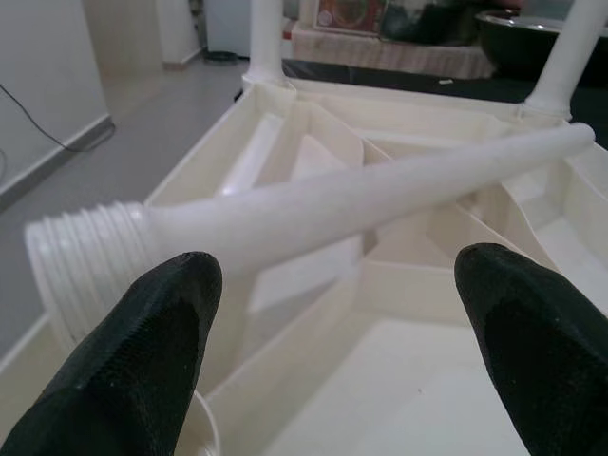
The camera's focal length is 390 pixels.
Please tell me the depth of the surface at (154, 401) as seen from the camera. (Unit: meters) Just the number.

0.066

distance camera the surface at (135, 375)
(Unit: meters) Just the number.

0.061

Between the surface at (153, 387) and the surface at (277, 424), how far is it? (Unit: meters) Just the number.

0.095

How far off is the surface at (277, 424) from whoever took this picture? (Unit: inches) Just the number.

5.7

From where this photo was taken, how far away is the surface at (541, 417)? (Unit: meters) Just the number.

0.068

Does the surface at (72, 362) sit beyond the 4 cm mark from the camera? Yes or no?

yes

